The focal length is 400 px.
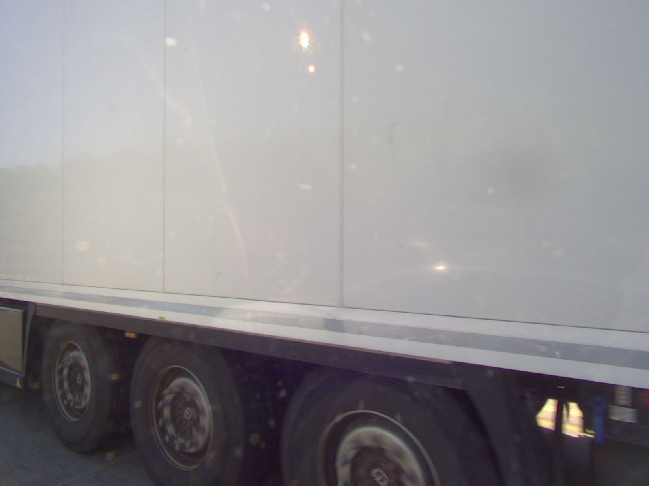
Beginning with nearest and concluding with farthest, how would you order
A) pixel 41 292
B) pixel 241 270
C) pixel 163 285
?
pixel 241 270 < pixel 163 285 < pixel 41 292

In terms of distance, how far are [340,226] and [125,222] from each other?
5.47ft

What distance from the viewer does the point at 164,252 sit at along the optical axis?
233 cm

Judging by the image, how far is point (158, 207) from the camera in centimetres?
235

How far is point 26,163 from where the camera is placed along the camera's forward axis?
334 cm

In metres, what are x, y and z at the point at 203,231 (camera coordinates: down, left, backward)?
(-0.06, 0.65, -2.17)

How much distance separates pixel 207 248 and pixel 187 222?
0.22 meters

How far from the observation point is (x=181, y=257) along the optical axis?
2230 millimetres

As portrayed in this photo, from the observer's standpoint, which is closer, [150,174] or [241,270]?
[241,270]

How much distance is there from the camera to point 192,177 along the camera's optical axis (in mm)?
2212

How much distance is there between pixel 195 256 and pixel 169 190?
16.8 inches

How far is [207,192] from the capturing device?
214 cm

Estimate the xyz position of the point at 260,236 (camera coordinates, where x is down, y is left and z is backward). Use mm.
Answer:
(-30, 303, -1904)

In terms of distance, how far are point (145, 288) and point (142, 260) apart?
0.16 m

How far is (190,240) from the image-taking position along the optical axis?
221cm

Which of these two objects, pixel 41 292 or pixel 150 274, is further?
pixel 41 292

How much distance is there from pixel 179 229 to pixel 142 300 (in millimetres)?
543

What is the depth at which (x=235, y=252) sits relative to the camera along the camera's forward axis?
204 centimetres

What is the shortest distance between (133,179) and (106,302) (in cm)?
75

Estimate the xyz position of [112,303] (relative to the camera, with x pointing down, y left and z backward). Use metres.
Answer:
(0.36, 1.29, -2.48)

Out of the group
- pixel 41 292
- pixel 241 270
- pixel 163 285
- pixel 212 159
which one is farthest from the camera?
pixel 41 292

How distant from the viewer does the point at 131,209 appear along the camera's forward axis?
251cm

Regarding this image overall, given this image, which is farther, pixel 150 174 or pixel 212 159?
pixel 150 174
